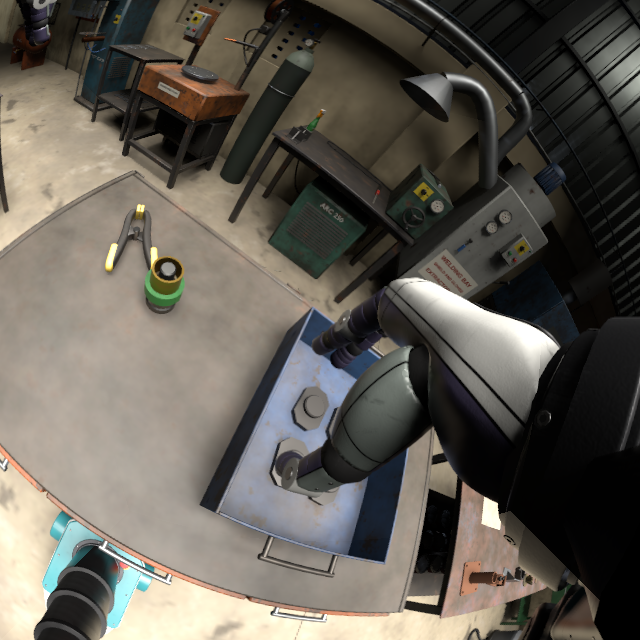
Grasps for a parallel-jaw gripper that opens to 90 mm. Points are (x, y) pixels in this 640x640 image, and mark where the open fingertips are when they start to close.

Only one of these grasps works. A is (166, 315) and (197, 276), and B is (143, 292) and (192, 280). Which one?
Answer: B

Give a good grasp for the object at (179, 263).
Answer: [[141, 278], [188, 289]]

